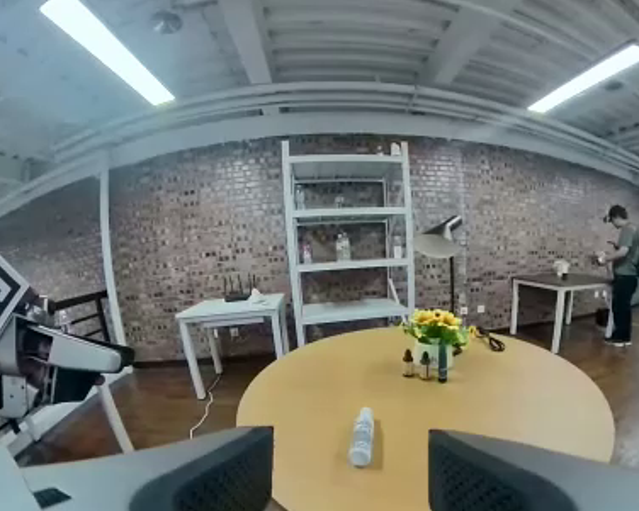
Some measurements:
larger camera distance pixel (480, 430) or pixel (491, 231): Pixel (491, 231)
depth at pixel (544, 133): 2.40 m
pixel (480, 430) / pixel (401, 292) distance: 2.37 m
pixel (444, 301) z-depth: 2.66 m
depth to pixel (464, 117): 2.45 m
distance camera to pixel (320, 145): 2.71 m
